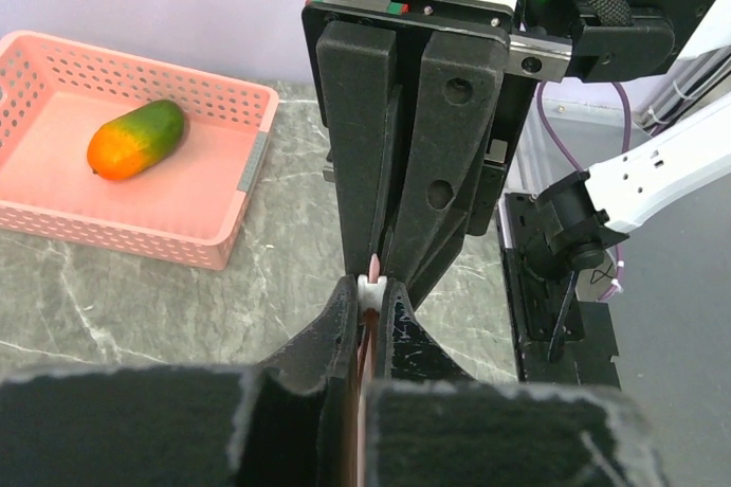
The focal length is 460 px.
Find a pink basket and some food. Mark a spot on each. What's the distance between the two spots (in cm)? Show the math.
Pink basket: at (165, 214), depth ≈ 51.1 cm
Food: at (138, 138), depth ≈ 49.4 cm
Difference across the image ≈ 8.5 cm
Depth difference = 51.1 − 49.4 = 1.7 cm
Total distance = √(difference across the image² + depth difference²) = √(8.5² + 1.7²) = 8.7 cm
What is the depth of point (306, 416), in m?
0.044
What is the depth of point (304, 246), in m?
0.530
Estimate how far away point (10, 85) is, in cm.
49.4
